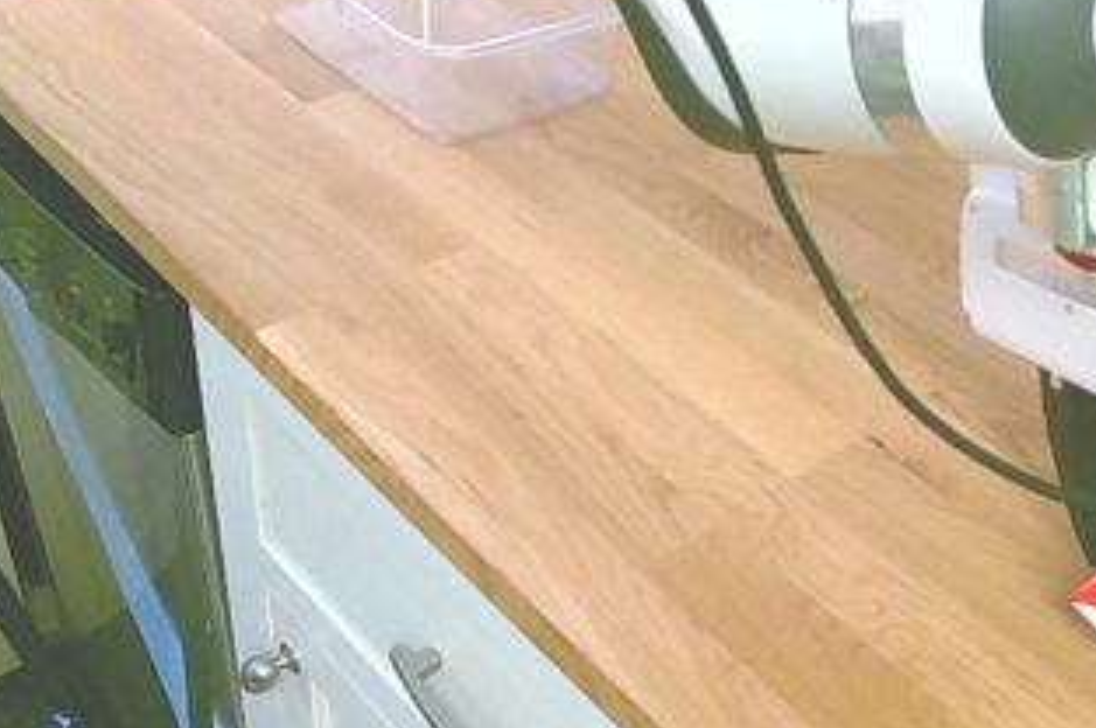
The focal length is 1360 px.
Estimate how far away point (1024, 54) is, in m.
0.369
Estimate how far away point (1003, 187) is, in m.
0.561
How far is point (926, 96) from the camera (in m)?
0.392
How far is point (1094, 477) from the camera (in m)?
0.589
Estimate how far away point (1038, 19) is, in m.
0.366
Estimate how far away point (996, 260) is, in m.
0.579
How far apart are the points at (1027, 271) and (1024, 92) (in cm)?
19.9
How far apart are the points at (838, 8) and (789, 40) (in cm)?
2.2
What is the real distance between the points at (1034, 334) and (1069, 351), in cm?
2.2
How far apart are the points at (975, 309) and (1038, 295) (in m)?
0.051
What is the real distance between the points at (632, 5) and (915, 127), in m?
0.107
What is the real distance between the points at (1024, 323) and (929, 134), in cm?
19.0
